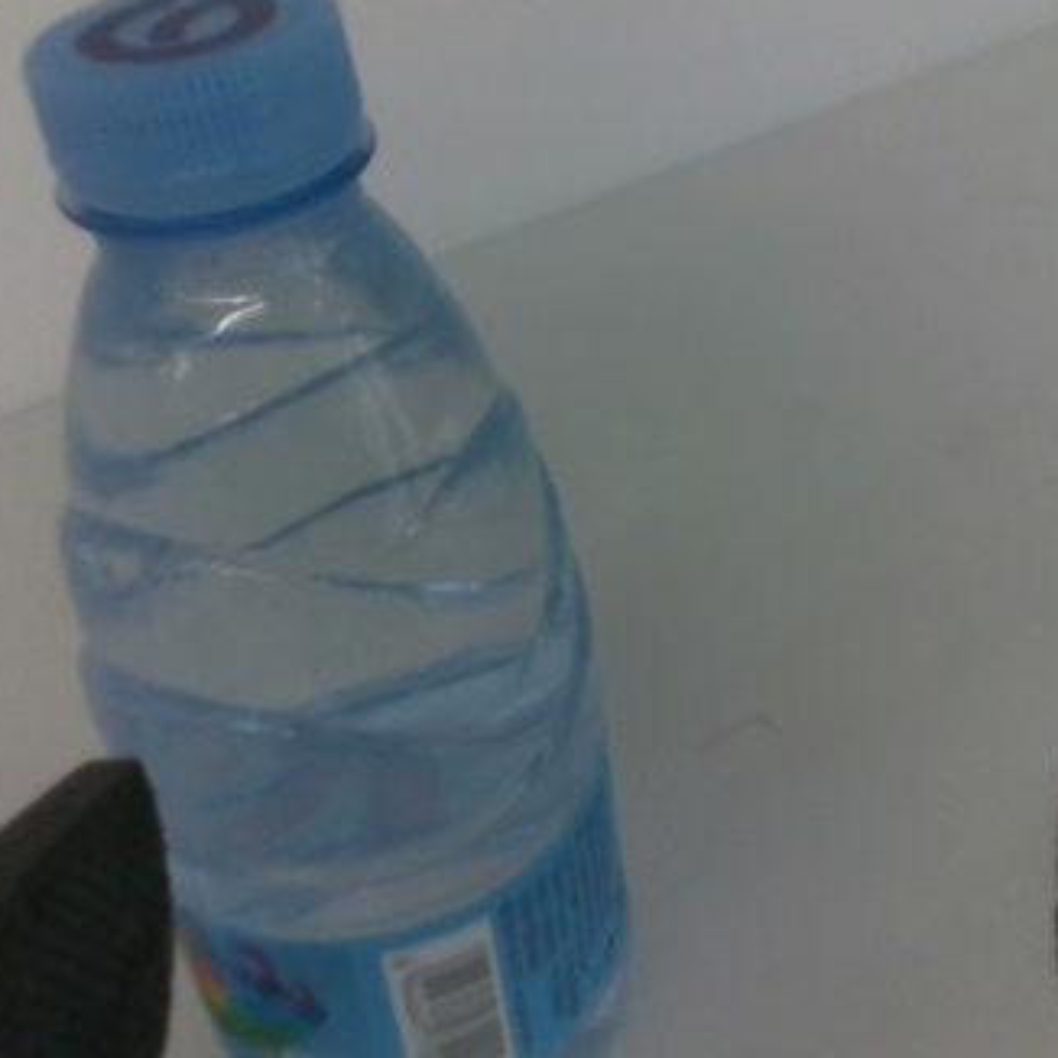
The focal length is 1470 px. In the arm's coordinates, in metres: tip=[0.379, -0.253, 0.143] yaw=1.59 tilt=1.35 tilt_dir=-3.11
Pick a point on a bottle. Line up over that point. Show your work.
Bottle: at (384, 793)
Spot straight below the gripper: below the image
Error right in the image ~ -0.031 m
Error up in the image ~ 0.055 m
Image right, in the arm's axes = (cos(yaw), sin(yaw)) = (cos(1.59), sin(1.59)) = (-0.019, 1.000)
Image up, in the arm's axes = (-sin(yaw), cos(yaw)) = (-1.000, -0.019)
Move = error right * image right + error up * image up = -0.031 * (-0.019, 1.000) + 0.055 * (-1.000, -0.019) = (-0.054, -0.032) m
Goal = tip + move = (0.379, -0.253) + (-0.054, -0.032) = (0.325, -0.285) m
Length of the move = sqrt((-0.054)**2 + (-0.032)**2) = 0.063 m
Already lined up (within 0.02 m)? 0.063 >= 0.02, so no
